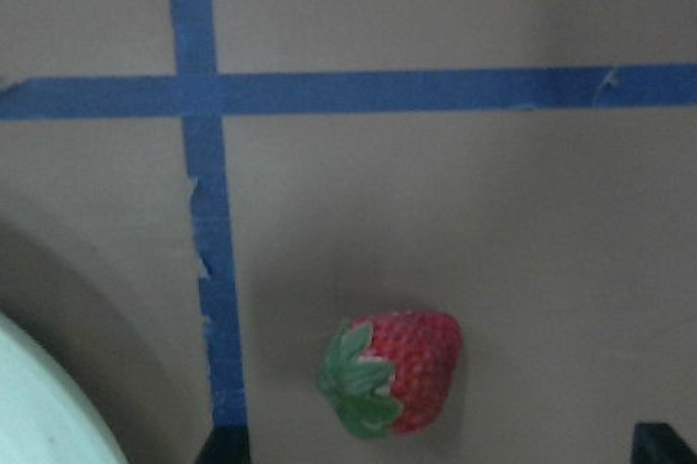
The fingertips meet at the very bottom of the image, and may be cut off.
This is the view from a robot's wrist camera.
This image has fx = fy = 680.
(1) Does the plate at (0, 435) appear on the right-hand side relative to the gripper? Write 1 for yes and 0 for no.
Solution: 0
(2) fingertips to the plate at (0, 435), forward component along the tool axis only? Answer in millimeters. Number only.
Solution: 23
